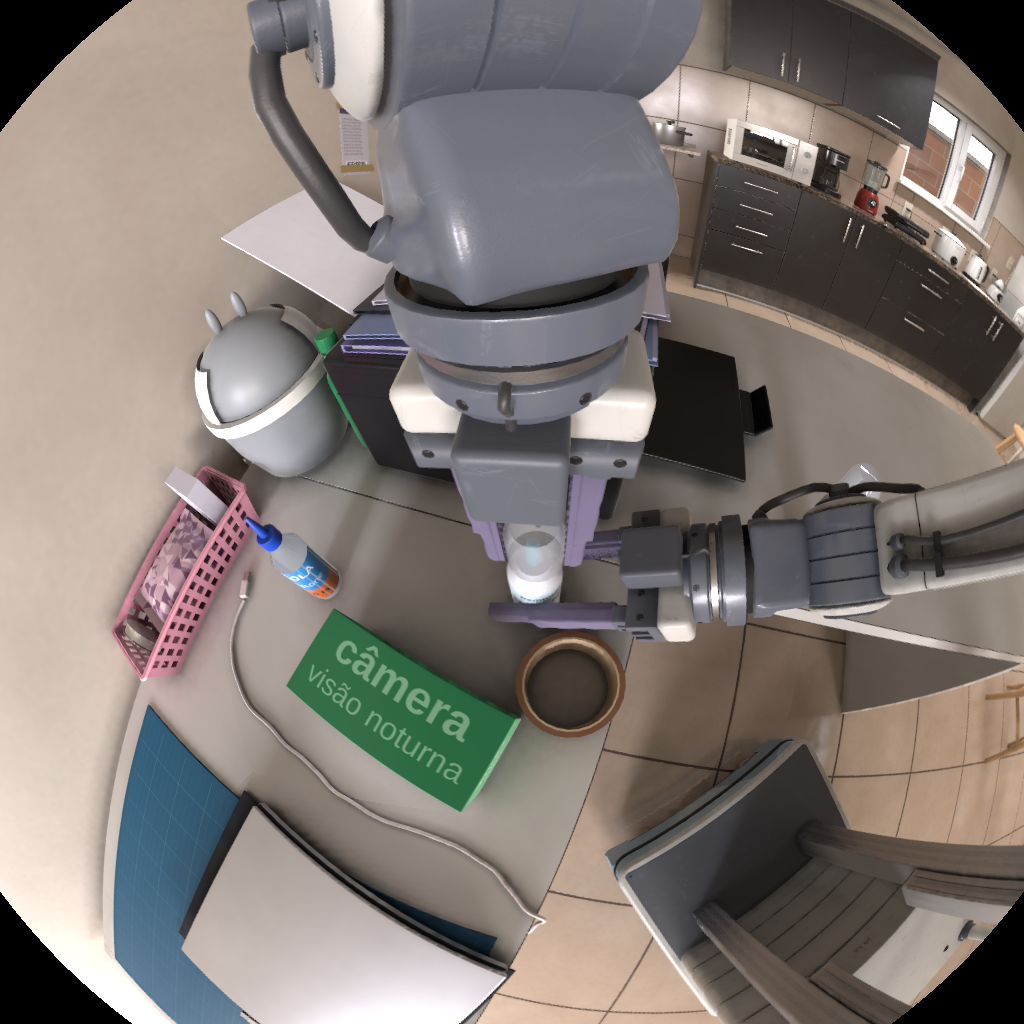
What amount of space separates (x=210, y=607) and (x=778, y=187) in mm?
2759

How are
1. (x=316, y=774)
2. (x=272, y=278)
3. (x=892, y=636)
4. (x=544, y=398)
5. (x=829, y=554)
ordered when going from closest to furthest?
(x=544, y=398) < (x=829, y=554) < (x=316, y=774) < (x=892, y=636) < (x=272, y=278)

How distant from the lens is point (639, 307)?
79 millimetres

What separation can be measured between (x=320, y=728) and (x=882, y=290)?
10.266 ft

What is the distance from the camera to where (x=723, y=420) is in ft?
1.297

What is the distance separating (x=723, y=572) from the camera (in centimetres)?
18.9

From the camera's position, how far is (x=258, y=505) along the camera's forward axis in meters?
0.415

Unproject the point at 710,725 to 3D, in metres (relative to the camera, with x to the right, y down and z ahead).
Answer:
(0.552, 0.594, 0.855)

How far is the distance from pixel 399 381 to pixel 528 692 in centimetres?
26.7

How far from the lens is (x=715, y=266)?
5.929 ft

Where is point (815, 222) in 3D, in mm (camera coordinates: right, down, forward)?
(1730, -1650, 1243)

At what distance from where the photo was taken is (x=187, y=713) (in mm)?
280

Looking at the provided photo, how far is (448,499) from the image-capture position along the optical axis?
39.5cm

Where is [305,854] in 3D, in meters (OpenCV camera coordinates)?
(-0.174, 0.289, 0.198)

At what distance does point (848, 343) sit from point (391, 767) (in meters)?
3.110

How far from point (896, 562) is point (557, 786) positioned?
27.8 cm

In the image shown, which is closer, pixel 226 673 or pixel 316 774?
pixel 316 774

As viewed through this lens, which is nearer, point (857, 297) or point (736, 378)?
point (736, 378)

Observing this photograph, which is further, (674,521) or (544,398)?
(674,521)

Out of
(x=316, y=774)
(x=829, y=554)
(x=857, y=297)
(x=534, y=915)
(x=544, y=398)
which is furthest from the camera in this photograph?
(x=857, y=297)

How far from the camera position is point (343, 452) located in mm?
443

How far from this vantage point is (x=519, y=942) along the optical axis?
0.564ft

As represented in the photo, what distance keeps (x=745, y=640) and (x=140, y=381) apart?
1.430 metres
